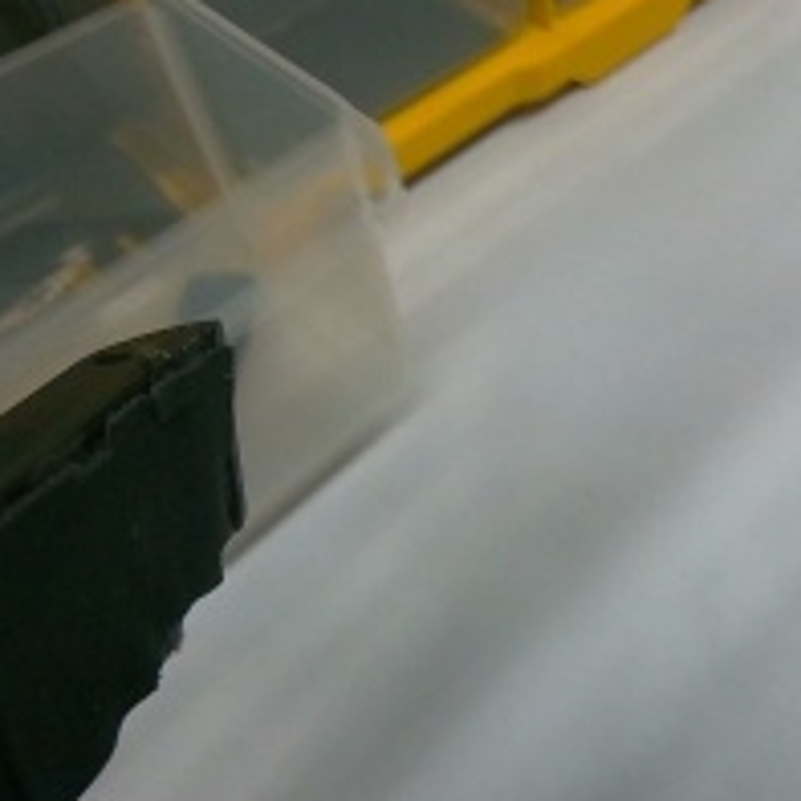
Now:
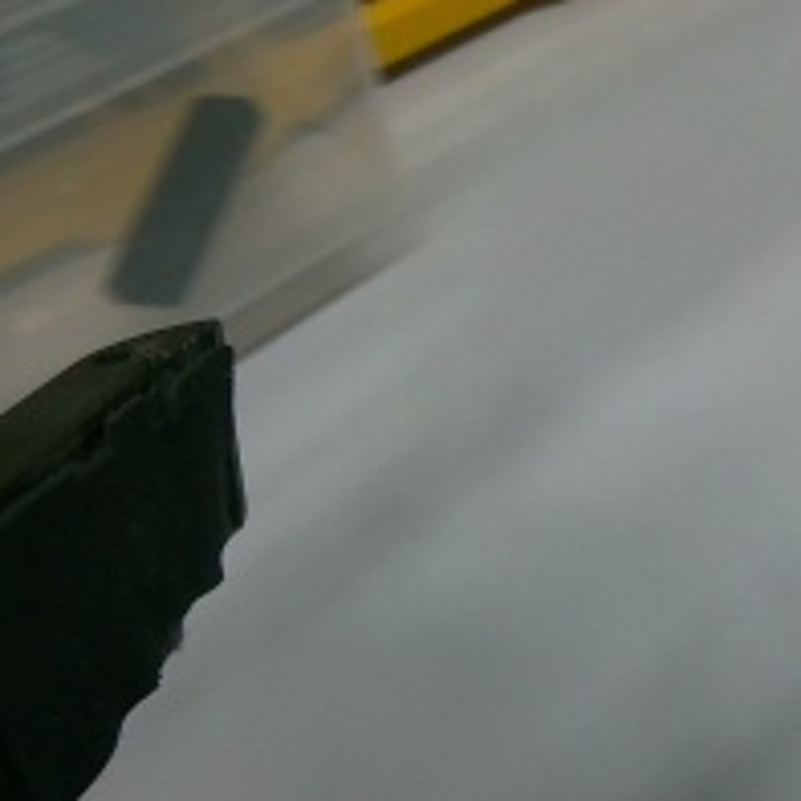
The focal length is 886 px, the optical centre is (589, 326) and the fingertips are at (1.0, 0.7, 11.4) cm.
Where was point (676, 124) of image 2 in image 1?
[663, 246]
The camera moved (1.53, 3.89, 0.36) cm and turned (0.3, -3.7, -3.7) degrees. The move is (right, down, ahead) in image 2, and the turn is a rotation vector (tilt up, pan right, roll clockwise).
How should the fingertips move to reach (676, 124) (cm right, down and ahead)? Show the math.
Same point in image 1: (663, 246)
Lens distortion: small
With the camera's turn undone = (663, 246) rotated by (-0.3, 3.7, 3.7) degrees = (726, 257)
Shift in y = 257 − 124 = 133 px
Pixels from centre = 257 − 326 = -69 px
Depth = (focal length × move down − pixels from centre × move ahead) / shift = (886 × 3.89 − (-69) × 0.36) / 133 = (3446.54 − (-24.84)) / 133 = 3471.38 / 133 = 26.1 cm
Right of the camera = (x − centre x) × depth / focal length = (676 − 589) × 26.1 / 886 = 2.6 cm
Down from the camera = (y − centre y) × depth / focal length = (124 − 326) × 26.1 / 886 = -6.0 cm
Offset = (right, down, depth) − fingertips = (2.6, -6.0, 26.1) − (1.0, 0.7, 11.4) = (1.6, -6.7, 14.7) cm
Between the fingers? no
